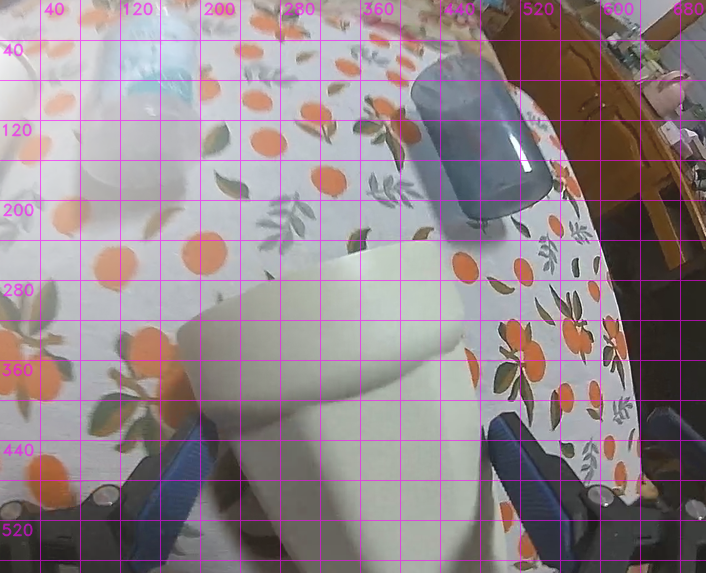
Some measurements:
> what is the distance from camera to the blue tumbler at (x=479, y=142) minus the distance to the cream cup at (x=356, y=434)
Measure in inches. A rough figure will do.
4 inches, approximately.
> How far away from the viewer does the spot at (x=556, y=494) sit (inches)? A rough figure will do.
Roughly 3 inches.
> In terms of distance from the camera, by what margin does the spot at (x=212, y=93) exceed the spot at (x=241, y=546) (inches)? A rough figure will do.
The gap is 3 inches.
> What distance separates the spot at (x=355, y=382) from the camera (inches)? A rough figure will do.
It's about 3 inches away.
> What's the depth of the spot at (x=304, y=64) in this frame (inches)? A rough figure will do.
9 inches.
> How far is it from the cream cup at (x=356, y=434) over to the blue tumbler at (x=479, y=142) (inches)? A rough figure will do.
Around 7 inches.
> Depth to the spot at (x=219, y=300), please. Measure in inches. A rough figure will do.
That's 6 inches.
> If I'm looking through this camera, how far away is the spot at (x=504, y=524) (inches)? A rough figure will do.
7 inches from the camera.
